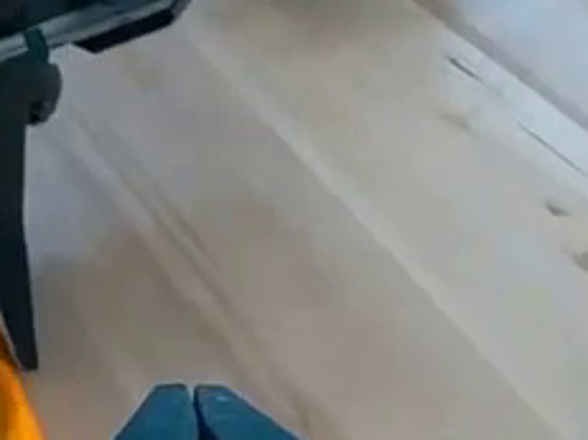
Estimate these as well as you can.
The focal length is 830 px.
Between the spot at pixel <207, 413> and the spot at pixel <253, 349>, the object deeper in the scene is the spot at pixel <253, 349>.
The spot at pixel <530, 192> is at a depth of 27.8 centimetres.
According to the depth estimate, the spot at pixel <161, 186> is 27.1 centimetres from the camera.
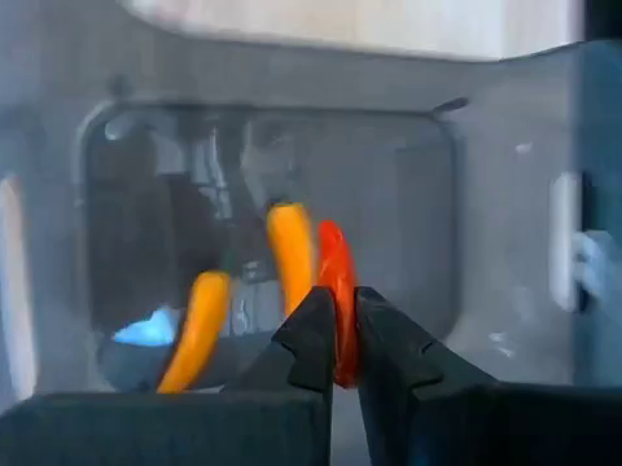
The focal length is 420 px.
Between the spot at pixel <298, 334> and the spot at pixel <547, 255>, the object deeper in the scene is the spot at pixel <547, 255>.
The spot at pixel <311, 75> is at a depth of 18.8 centimetres.
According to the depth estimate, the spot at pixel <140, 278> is 16.8 centimetres from the camera.
